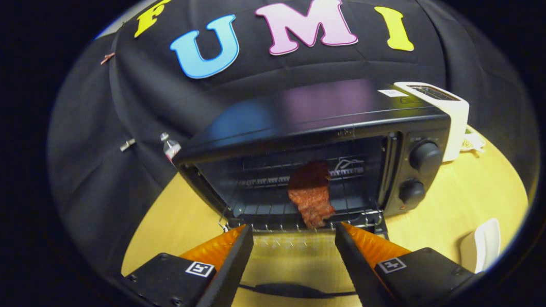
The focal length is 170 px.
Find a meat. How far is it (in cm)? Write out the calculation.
Location: (311, 196)
Opposite edges: (289, 198), (329, 192)
Apparent size = sqrt((329 - 289)**2 + (198 - 192)**2) = 40 px
True size ~ 5.1 cm
Depth = focal length * true size / apparent size = 170 * 5.1 / 40 = 21.7 cm
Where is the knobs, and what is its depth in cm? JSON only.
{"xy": [424, 156], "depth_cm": 12.1}
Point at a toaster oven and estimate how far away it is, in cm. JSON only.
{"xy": [265, 121], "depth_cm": 17.4}
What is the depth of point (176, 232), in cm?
29.7
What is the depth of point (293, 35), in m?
0.454
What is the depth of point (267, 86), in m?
0.577
